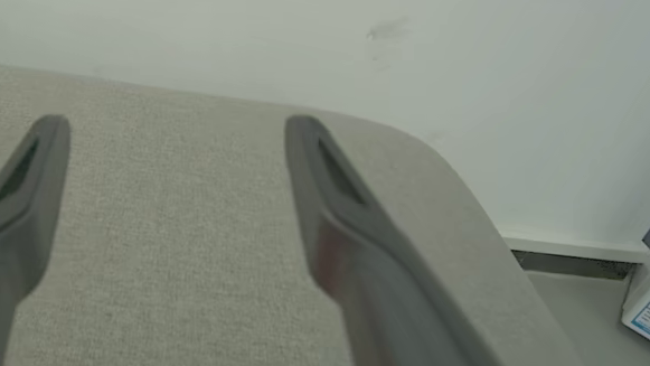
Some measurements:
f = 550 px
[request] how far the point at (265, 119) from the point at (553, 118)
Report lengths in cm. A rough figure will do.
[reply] 49
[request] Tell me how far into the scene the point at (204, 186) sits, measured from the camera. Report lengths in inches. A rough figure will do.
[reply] 15
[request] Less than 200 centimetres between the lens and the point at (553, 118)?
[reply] Yes
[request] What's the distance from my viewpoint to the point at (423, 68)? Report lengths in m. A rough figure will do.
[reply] 0.74
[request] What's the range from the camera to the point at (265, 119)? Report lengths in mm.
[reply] 496
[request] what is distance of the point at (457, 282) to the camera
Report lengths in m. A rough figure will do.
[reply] 0.41
